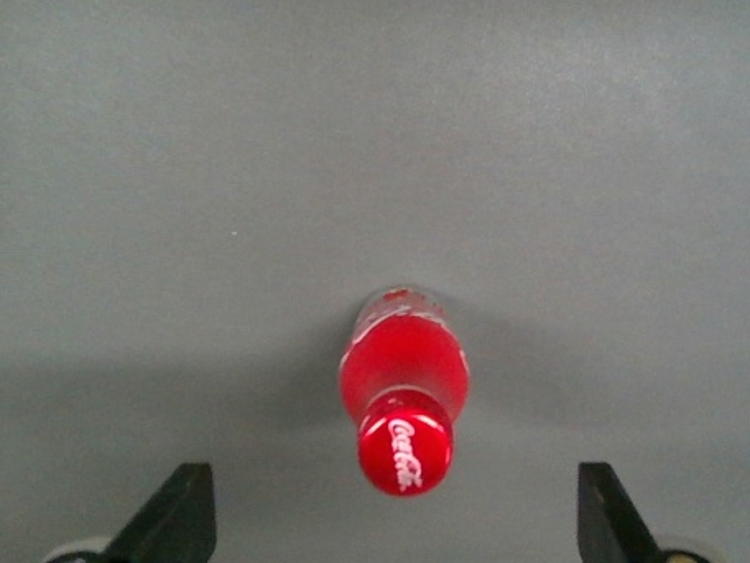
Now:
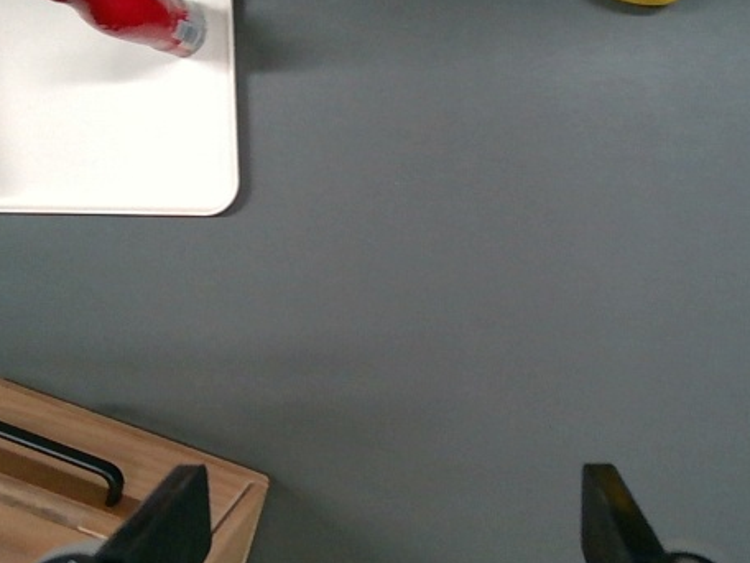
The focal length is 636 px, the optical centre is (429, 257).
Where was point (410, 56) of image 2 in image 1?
[262, 22]
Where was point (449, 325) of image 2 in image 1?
[316, 476]
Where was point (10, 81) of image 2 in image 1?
out of view
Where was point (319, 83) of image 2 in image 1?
[103, 56]
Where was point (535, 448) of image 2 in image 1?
out of view
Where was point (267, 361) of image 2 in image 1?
out of view
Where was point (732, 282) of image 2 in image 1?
out of view
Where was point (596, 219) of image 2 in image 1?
[562, 306]
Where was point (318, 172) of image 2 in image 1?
[94, 208]
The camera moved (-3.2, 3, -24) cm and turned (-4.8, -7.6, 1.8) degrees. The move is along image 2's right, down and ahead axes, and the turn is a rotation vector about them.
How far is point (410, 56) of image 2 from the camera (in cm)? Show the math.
Same point in image 1: (262, 22)
Lens distortion: small
Corrected for the turn = (262, 22) rotated by (4.8, 7.6, -1.8) degrees = (337, -29)
Shift in y = -29 - 56 = -85 px
Pixels from centre = -29 - 257 = -286 px
Depth = (focal length * move down - pixels from centre * move ahead) / shift = (636 * 3 - (-286) * (-24)) / (-85) = (1908 - 6864) / (-85) = -4956 / (-85) = 58.3 cm
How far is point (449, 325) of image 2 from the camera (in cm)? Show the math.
Same point in image 1: (316, 476)
Lens distortion: small
Corrected for the turn = (316, 476) rotated by (4.8, 7.6, -1.8) degrees = (409, 417)
Shift in y = 417 - 325 = 92 px
Pixels from centre = 417 - 257 = 160 px
Depth = (focal length * move down - pixels from centre * move ahead) / shift = (636 * 3 - 160 * (-24)) / 92 = (1908 - (-3840)) / 92 = 5748 / 92 = 62.5 cm
